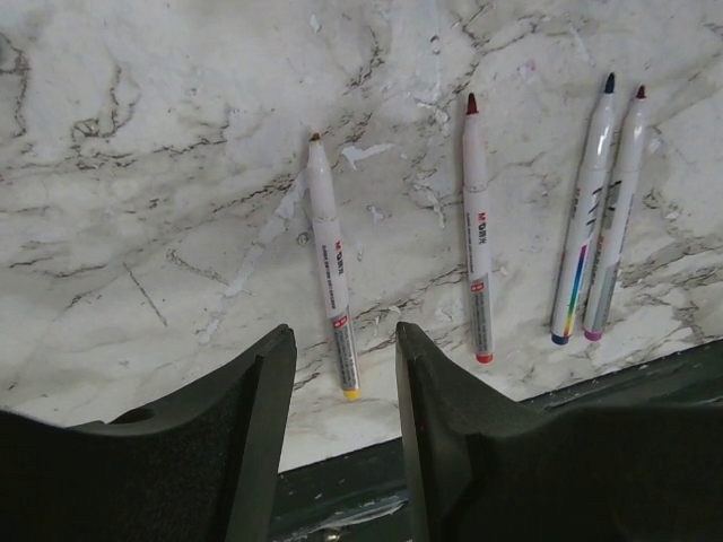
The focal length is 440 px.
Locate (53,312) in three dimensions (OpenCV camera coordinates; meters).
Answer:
(-0.117, 0.013, 0.165)

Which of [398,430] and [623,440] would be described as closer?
[623,440]

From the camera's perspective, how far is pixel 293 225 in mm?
170

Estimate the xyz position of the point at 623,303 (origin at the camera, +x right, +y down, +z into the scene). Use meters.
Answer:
(0.143, 0.014, 0.244)

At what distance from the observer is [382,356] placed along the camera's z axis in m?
0.220

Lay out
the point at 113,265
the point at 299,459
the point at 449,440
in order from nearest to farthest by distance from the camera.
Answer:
the point at 449,440
the point at 113,265
the point at 299,459

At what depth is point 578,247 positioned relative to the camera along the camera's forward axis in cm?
20.0

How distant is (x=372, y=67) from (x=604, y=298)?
0.162m

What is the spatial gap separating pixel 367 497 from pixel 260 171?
22.9cm

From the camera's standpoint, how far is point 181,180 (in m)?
0.150

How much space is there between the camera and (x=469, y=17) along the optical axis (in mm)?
143

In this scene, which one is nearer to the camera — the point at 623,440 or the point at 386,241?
the point at 623,440

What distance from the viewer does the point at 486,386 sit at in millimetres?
92

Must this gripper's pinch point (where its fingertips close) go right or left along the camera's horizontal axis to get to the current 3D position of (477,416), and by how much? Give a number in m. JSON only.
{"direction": "right", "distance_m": 0.026}

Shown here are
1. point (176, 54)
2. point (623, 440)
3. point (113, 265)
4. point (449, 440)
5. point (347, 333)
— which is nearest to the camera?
point (623, 440)

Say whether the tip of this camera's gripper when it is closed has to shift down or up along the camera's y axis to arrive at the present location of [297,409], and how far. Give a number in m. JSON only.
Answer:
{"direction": "down", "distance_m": 0.049}

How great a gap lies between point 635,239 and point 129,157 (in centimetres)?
22.5

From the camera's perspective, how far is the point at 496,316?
0.225 m

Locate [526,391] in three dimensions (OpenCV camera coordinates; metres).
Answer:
(0.098, 0.069, 0.267)

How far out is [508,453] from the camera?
45 millimetres

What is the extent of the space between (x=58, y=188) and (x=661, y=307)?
0.298m

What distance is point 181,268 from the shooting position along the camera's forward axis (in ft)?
0.551

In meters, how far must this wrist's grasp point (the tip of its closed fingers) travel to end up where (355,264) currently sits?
0.044

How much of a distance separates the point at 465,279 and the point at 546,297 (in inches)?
2.01

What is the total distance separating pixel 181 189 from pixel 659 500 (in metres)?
0.155

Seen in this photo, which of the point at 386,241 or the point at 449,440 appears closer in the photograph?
the point at 449,440

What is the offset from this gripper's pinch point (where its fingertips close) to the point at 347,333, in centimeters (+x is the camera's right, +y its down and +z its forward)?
(-0.1, 0.6, 4.5)
